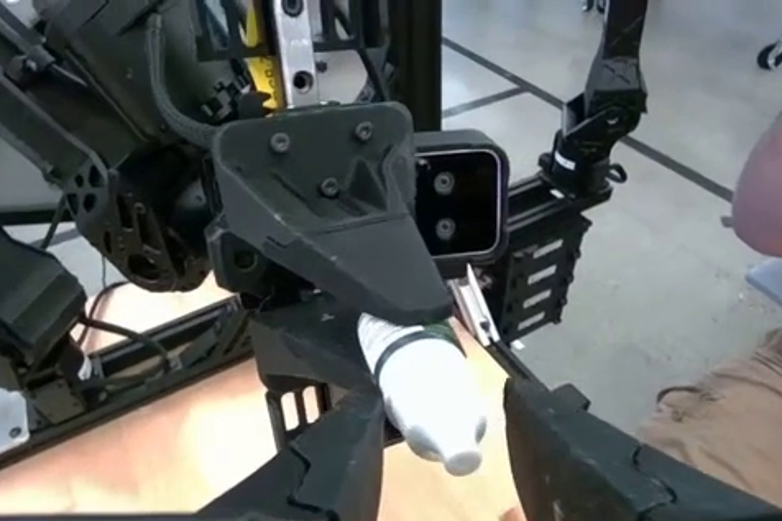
How wide does the small bottle measure (cm)?
1.6 centimetres

From where this photo was taken, how far away is the small bottle (cm)?
9.0 centimetres

